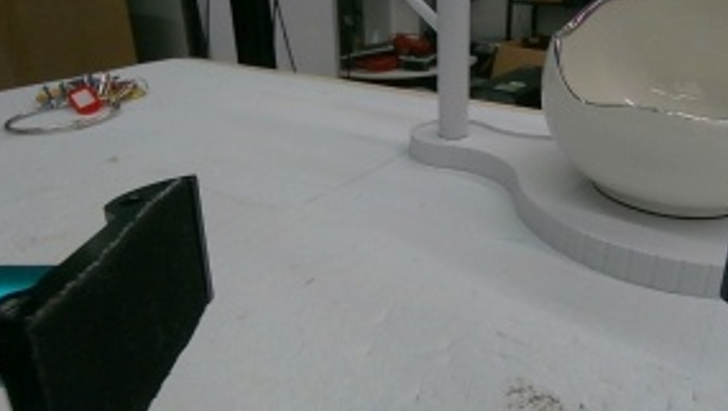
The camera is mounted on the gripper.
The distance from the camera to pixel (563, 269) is 9 inches.
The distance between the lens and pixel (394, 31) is 108 inches.
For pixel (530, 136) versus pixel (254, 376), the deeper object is pixel (530, 136).
